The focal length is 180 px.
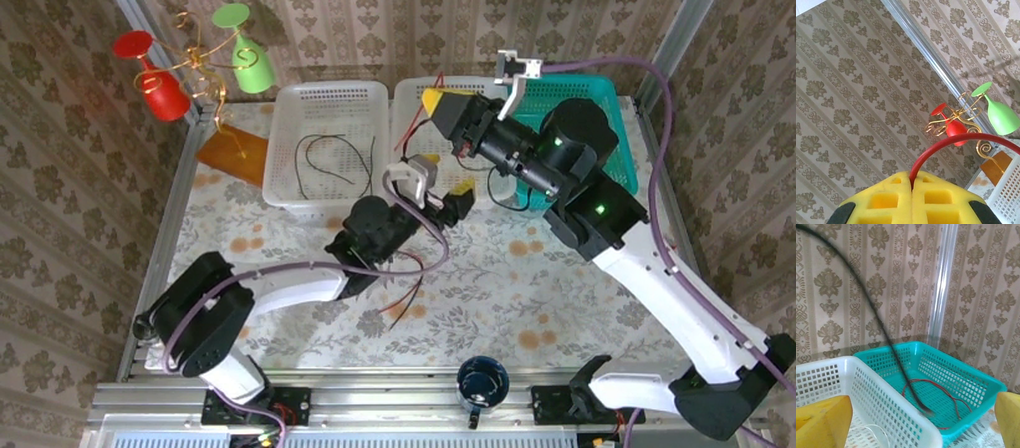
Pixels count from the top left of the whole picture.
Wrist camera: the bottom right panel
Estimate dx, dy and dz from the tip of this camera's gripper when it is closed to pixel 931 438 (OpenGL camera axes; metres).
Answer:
(0.028, -0.122, -0.181)

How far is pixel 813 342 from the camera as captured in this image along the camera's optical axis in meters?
0.496

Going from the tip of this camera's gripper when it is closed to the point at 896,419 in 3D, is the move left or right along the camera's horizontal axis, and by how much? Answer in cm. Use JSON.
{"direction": "left", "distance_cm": 3.0}

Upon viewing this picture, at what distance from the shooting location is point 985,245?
588mm

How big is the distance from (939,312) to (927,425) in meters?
0.536

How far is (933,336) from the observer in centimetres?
79.6

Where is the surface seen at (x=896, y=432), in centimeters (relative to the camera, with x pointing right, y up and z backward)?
(-2.1, -18.3, -34.7)

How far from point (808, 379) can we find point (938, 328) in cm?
51.9

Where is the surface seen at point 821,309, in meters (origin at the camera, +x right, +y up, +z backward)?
(-0.223, 0.068, -0.483)

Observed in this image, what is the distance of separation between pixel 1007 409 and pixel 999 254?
2.016 feet

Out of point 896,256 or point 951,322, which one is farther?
point 951,322

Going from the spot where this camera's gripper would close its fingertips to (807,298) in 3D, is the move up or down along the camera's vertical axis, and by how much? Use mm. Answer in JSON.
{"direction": "up", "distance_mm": 126}

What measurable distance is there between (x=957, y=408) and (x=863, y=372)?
0.268m

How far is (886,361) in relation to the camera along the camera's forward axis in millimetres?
593

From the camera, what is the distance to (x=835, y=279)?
0.483 m

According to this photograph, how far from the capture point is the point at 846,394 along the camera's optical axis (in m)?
0.491

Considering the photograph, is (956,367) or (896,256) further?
(896,256)

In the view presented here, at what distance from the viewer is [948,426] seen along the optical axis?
0.427 m

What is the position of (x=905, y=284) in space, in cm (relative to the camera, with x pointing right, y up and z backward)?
(-0.8, 17.8, -63.5)

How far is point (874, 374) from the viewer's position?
1.381 feet

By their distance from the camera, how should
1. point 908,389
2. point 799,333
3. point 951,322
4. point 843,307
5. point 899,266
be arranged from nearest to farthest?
point 799,333, point 843,307, point 908,389, point 899,266, point 951,322

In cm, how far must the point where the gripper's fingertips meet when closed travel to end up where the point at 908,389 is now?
47.8

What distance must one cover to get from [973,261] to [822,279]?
48.9 centimetres

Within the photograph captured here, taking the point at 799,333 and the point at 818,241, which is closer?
the point at 818,241

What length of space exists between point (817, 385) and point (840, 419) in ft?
1.381

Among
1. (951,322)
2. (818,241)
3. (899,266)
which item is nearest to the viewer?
(818,241)

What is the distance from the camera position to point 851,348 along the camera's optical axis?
574 millimetres
